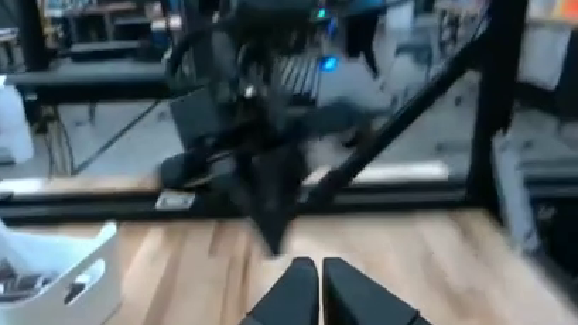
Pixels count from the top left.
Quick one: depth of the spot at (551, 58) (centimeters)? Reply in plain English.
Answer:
The spot at (551, 58) appears at a camera distance of 320.7 centimeters.
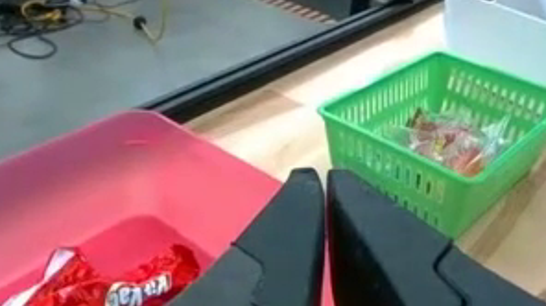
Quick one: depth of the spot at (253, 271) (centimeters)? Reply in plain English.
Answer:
The spot at (253, 271) appears at a camera distance of 6.9 centimeters.
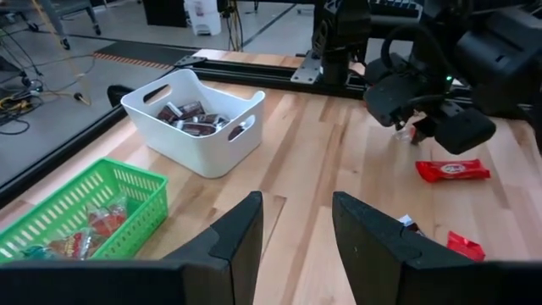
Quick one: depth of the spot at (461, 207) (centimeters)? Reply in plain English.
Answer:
The spot at (461, 207) appears at a camera distance of 33.3 centimeters.
